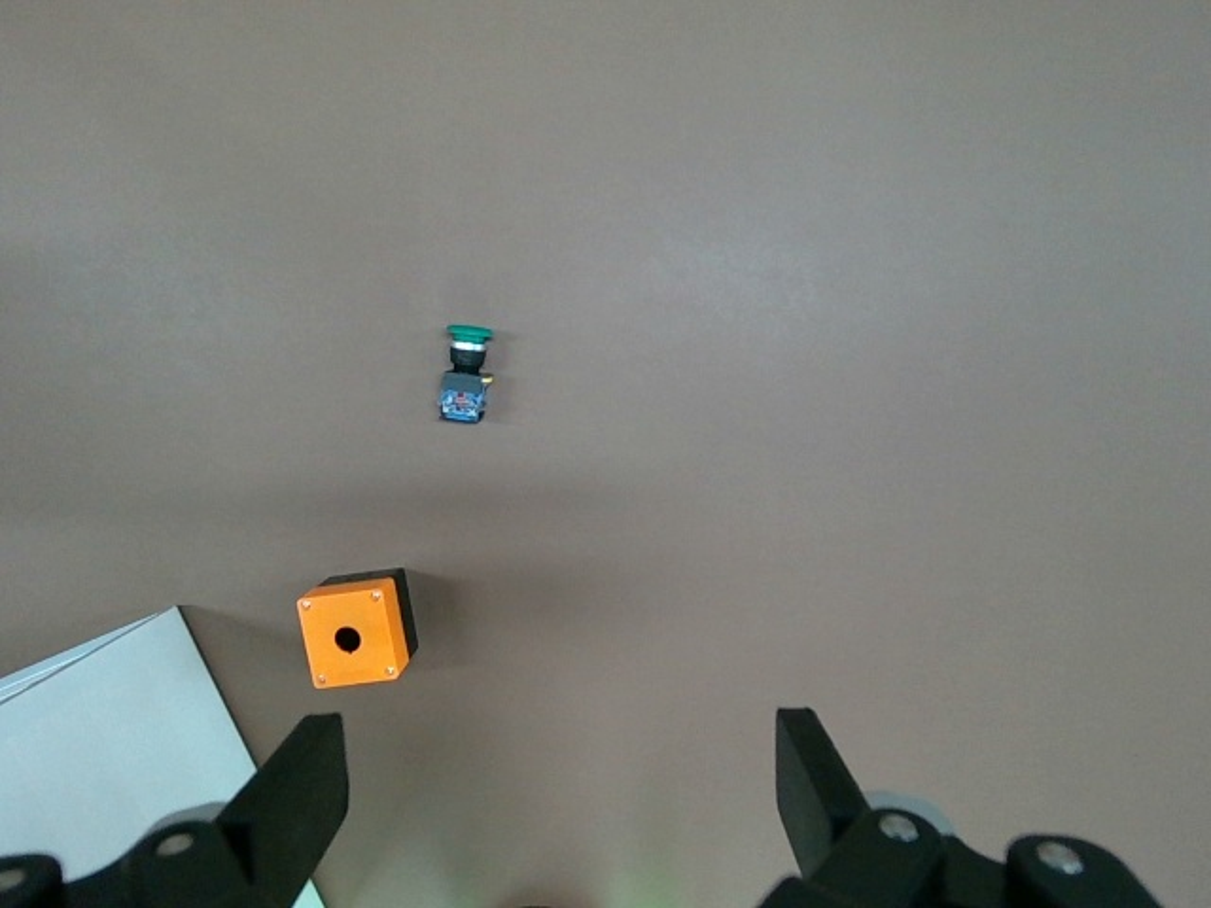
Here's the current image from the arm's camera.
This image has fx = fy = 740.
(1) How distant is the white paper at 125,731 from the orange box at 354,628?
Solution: The estimated distance from the white paper at 125,731 to the orange box at 354,628 is 17.4cm.
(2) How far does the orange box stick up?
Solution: As it sits, the orange box is 6.4cm tall.
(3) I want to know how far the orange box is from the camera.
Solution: The distance from the camera to the orange box comes out to 59.2cm.
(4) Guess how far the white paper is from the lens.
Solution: In camera coordinates, the white paper has a depth of 53.8cm.
